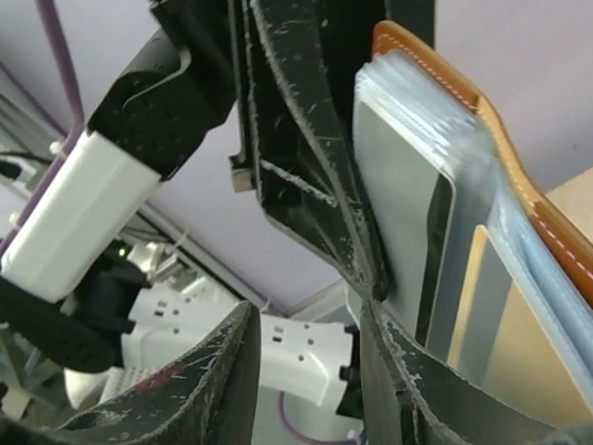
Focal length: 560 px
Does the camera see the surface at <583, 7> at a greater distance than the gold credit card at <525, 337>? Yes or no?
Yes.
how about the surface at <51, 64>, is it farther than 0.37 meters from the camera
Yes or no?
Yes.
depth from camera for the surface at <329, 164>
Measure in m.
0.177 meters from the camera.
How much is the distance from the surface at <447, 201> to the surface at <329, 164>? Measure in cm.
approx 5.3 centimeters
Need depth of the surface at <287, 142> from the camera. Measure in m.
Around 0.215 meters.
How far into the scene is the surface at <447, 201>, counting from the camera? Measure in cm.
Roughly 13.3 centimeters from the viewpoint.
